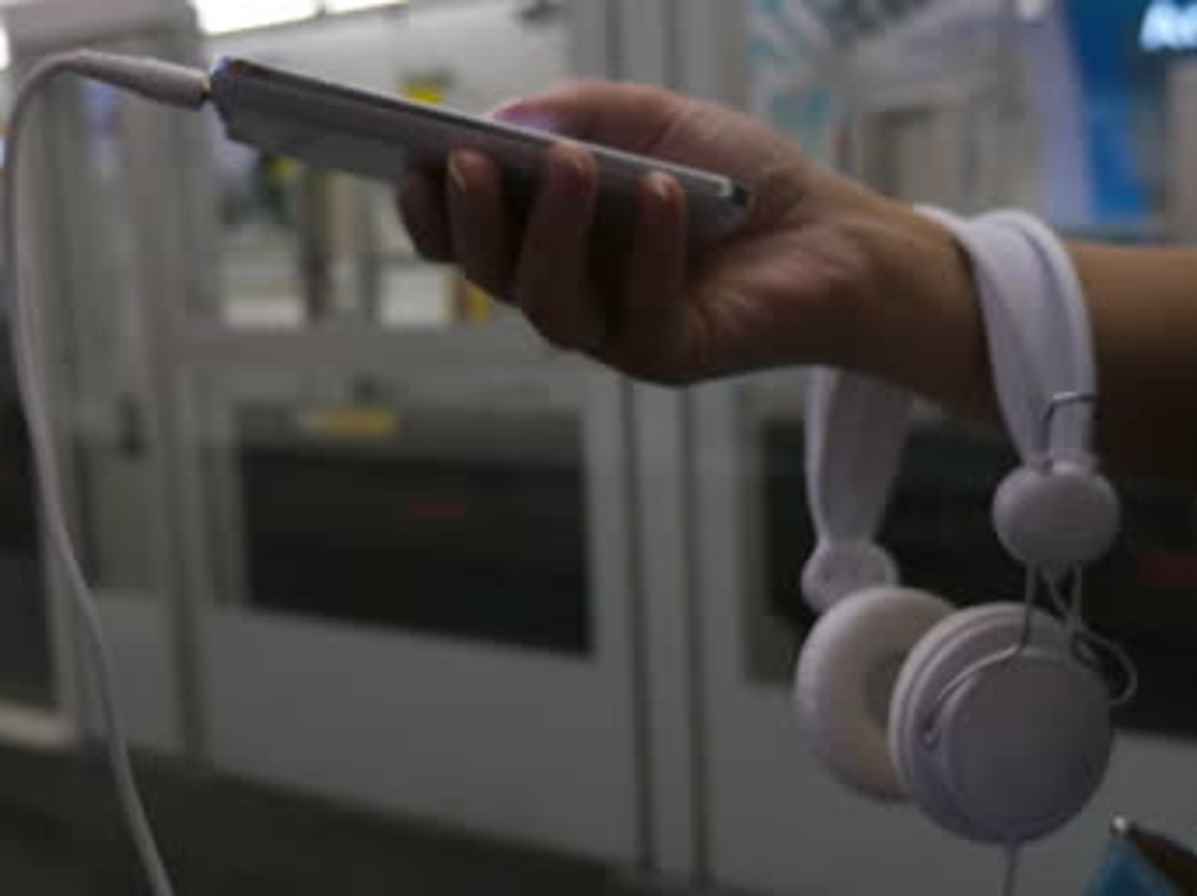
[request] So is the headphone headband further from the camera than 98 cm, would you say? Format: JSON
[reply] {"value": false}
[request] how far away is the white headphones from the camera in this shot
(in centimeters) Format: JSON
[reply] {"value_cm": 44.9}
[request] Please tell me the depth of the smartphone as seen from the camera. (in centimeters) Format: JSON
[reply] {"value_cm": 42.1}
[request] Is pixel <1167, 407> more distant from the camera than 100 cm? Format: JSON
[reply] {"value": false}
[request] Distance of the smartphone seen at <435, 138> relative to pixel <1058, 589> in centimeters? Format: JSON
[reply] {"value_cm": 21.8}
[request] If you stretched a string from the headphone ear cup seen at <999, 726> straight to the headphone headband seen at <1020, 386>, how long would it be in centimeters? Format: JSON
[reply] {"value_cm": 9.5}
